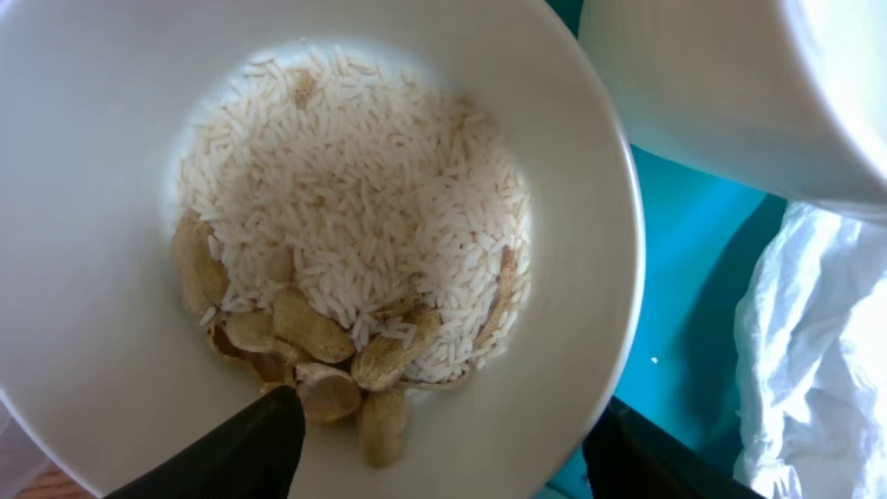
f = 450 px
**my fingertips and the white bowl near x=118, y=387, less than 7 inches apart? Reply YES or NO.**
YES

